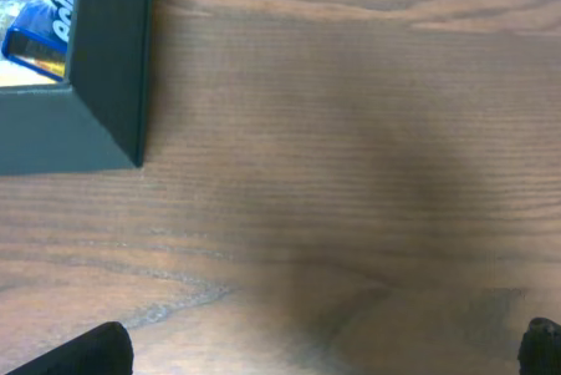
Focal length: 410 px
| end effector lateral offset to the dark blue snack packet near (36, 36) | Left 13.1 cm |
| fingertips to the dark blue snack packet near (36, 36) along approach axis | 12.4 cm |
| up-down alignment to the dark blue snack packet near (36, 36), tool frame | Up 6.5 cm |
